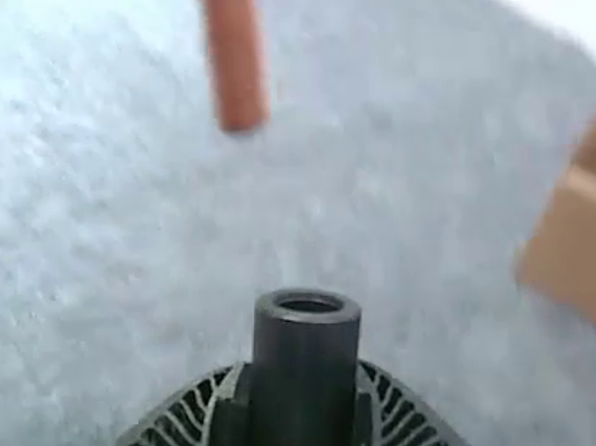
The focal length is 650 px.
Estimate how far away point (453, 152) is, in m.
0.407
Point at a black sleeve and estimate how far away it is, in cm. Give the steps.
Location: (300, 414)
Endpoints: (247, 397), (355, 401)
Size in the image = √((355 - 247)² + (401 - 397)²) = 108 px
Actual size ≈ 2.0 cm
Depth = focal length × actual size / size in the image = 650 × 2.0 / 108 = 12.0 cm
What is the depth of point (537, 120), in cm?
44.6
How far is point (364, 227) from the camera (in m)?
0.350
